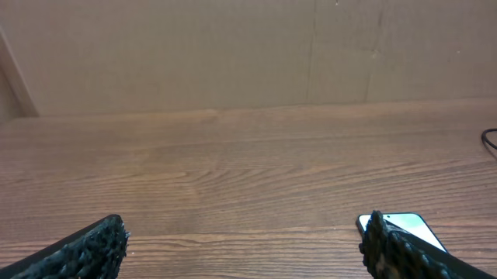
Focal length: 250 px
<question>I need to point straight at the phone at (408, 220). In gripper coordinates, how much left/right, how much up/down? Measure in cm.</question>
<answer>It's 18.6 cm to the right and 14.0 cm down in the gripper's frame.</answer>
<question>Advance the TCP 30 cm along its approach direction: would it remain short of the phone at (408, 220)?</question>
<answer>no</answer>
